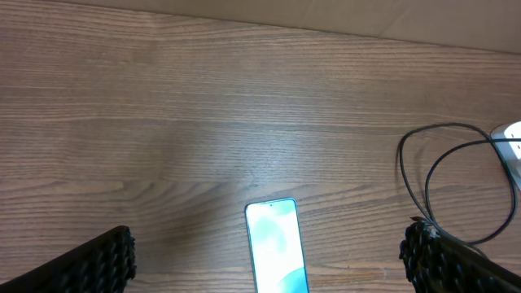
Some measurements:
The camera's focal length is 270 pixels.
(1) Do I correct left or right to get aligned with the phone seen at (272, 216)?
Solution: right
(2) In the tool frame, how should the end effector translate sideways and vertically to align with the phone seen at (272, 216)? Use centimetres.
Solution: right by 1.6, down by 18.8
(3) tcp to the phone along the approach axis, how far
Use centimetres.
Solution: 23.2
